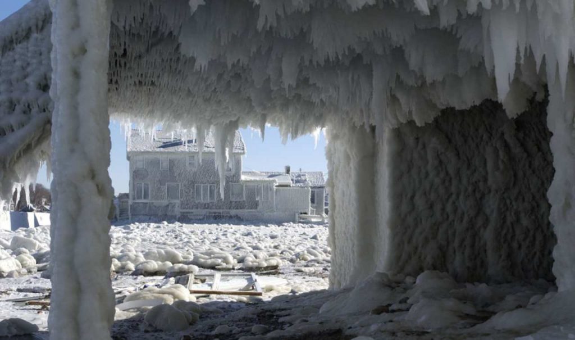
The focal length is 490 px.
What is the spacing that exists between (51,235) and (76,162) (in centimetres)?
59

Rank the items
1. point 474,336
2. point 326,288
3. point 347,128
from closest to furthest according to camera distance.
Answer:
point 474,336 → point 347,128 → point 326,288

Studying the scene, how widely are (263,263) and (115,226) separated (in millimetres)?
12195

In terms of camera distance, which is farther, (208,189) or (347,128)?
(208,189)

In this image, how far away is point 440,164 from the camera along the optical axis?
5715 mm

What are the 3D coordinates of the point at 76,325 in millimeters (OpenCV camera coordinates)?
(-1073, 789, 2490)

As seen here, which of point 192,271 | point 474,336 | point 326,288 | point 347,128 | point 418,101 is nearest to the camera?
point 474,336

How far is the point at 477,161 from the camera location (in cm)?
558

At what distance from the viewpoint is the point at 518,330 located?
3254 millimetres

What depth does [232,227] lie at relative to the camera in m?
22.5

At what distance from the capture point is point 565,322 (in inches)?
122

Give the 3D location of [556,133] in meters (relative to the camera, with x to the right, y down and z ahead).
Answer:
(1.96, -0.27, 3.57)

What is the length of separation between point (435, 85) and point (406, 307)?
222 cm

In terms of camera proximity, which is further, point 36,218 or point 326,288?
point 36,218

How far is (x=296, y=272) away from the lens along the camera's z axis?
1102cm

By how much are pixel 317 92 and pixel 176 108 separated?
6.17 ft

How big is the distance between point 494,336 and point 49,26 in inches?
171

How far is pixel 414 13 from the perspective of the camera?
11.8ft

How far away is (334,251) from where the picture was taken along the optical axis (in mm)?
8109

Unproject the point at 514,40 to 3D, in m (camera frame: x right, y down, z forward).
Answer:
(1.47, -0.84, 3.17)

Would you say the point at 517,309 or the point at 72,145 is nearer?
the point at 72,145

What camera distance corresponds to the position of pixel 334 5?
11.4ft

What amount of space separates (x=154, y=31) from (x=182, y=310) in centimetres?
351
